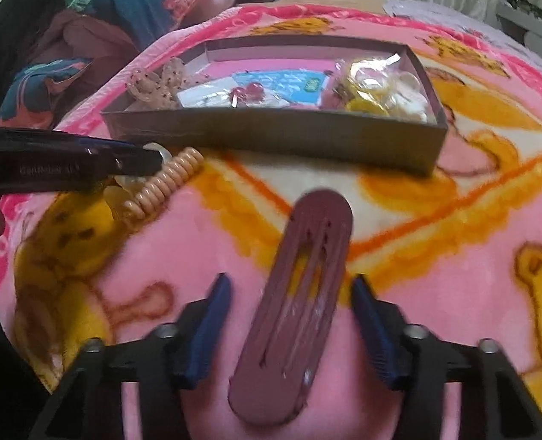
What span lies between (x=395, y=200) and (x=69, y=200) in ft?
0.856

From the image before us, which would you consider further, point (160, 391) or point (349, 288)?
point (349, 288)

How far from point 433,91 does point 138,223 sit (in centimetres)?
24.1

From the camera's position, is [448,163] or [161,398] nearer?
[161,398]

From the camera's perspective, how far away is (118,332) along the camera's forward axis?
0.114m

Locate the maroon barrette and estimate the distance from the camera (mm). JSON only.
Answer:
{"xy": [294, 310], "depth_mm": 103}

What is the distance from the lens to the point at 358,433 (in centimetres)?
7.7

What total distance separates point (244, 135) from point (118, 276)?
4.99 inches

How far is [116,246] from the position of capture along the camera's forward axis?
0.147 metres

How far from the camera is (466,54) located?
0.345 meters

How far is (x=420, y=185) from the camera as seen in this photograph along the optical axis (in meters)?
0.153

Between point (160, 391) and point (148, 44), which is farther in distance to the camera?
point (148, 44)

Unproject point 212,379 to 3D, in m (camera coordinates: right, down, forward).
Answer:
(-0.027, 0.071, 0.099)

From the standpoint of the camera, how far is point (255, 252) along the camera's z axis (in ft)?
0.443

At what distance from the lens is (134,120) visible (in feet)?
0.656

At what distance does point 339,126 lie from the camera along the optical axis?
154 millimetres

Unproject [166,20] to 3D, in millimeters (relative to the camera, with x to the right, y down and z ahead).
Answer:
(-252, -453, 437)

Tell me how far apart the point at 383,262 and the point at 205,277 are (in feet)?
0.296
